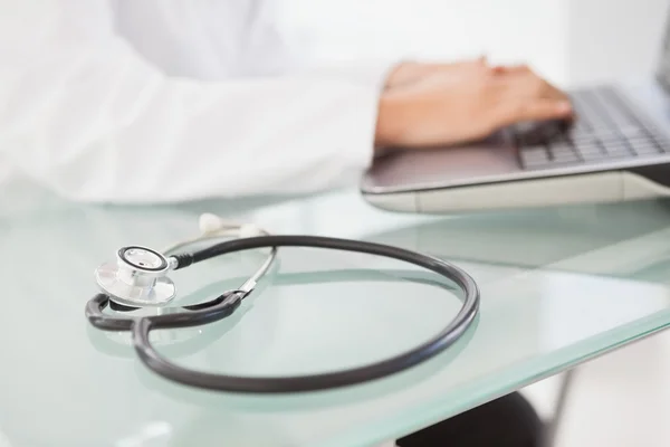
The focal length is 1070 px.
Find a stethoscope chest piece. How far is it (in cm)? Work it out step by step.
Position in the image: (136, 277)
Endpoints: (95, 272), (173, 283)
Size in pixels = sqrt((173 - 95)^2 + (283 - 272)^2) = 79 px
True size: about 4.5 cm
Depth = focal length * true size / size in pixels = 1070 * 4.5 / 79 = 60.9 cm
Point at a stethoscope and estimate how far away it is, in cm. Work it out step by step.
Position in the image: (160, 291)
Endpoints: (93, 297), (475, 314)
Size in pixels = sqrt((475 - 93)^2 + (314 - 297)^2) = 382 px
True size: about 21.7 cm
Depth = focal length * true size / size in pixels = 1070 * 21.7 / 382 = 60.8 cm
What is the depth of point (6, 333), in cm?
62.3
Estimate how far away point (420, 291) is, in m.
0.64
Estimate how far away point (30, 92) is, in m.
0.82
